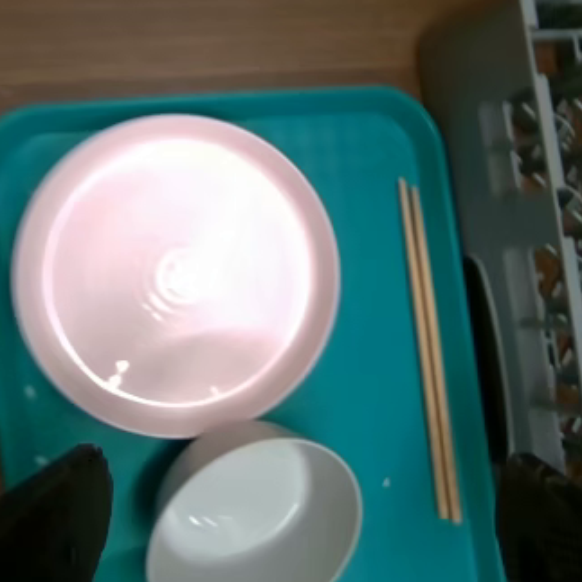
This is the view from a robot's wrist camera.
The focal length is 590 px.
What is the distance between the camera and the teal tray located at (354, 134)?
Options: 13 centimetres | 19 centimetres | 28 centimetres | 40 centimetres
40 centimetres
What's the fingertip-to-target distance if the target is the white bowl located at (179, 265)?
Options: 7 centimetres | 55 centimetres | 14 centimetres | 27 centimetres
27 centimetres
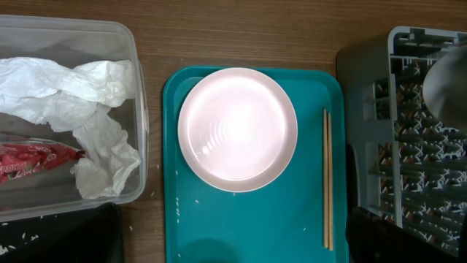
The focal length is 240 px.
What is the distance between the camera and the teal tray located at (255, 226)?
Options: 22 centimetres | 38 centimetres | 65 centimetres
38 centimetres
What's the fingertip-to-target distance if the target is the larger pale plate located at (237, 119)?
Options: 29 centimetres | 61 centimetres | 129 centimetres | 13 centimetres
29 centimetres
